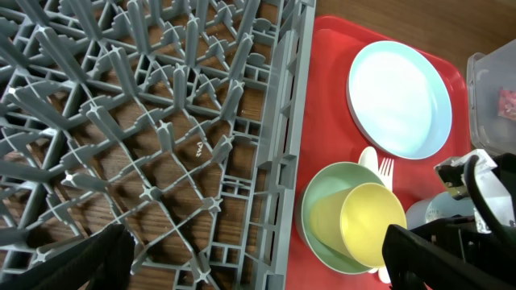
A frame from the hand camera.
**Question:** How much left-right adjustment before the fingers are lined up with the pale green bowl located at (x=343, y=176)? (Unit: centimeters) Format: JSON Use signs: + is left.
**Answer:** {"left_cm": -10.1}

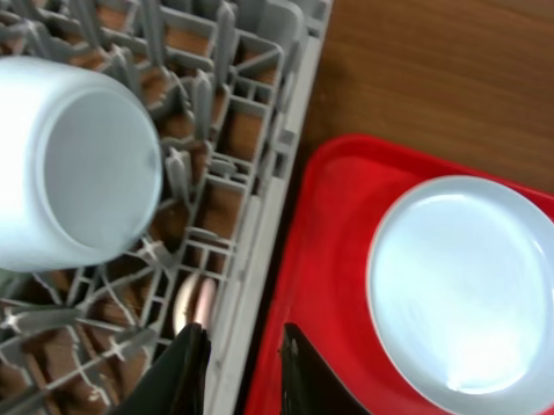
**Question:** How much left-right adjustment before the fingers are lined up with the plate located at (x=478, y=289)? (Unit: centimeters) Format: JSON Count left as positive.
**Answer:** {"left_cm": -19.2}

